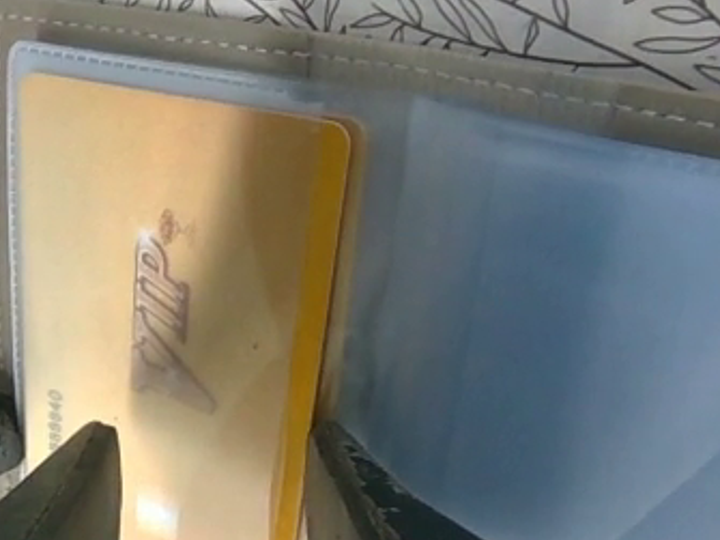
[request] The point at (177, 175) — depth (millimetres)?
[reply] approximately 139mm
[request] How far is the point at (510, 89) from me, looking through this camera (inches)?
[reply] approximately 5.1in
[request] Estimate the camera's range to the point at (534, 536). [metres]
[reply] approximately 0.141m
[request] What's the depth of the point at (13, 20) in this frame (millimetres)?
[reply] approximately 154mm
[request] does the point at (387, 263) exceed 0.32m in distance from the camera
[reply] no
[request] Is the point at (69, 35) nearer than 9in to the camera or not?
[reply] yes
